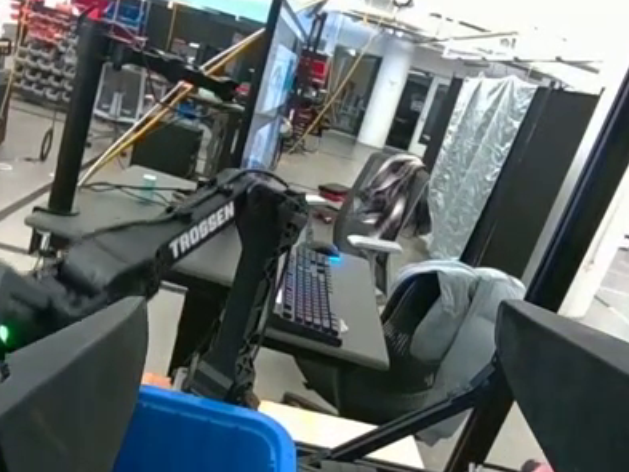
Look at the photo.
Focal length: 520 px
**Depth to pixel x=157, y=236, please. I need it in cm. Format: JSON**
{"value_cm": 53}

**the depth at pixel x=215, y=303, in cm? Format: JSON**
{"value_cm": 104}

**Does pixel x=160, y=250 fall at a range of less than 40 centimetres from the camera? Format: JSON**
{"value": false}

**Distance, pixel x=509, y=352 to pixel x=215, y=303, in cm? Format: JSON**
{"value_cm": 97}

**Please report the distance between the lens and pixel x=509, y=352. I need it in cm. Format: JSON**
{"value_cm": 11}

